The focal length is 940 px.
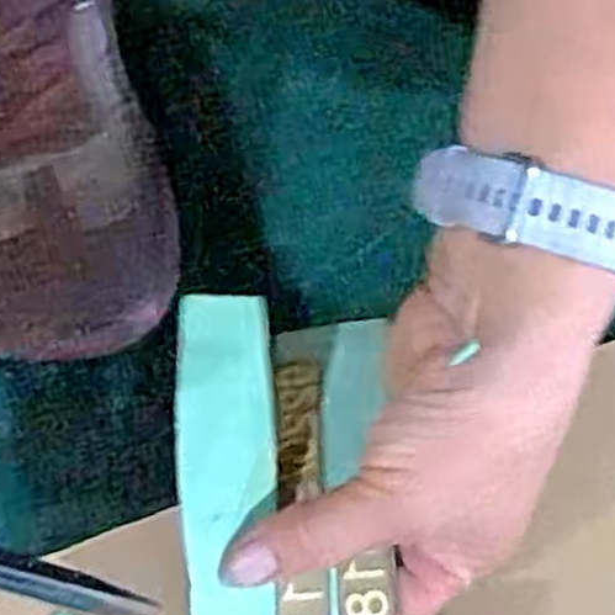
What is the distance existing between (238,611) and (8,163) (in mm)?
214

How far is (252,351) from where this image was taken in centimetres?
30.0

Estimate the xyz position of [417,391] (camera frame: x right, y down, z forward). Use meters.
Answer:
(0.030, 0.023, 0.254)

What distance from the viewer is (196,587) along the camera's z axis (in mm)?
279

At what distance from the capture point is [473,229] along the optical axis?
0.25m

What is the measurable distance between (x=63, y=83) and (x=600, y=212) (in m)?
0.25

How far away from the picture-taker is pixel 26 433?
1.258ft

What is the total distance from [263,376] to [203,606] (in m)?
0.07

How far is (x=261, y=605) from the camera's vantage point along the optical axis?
0.917 feet

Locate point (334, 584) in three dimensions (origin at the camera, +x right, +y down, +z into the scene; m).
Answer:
(0.009, 0.083, 0.281)

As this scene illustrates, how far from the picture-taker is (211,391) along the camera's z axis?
29.2cm

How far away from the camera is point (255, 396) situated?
0.29 m

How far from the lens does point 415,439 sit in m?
0.25

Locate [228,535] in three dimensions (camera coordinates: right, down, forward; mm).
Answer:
(-22, 67, 281)

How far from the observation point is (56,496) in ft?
1.24
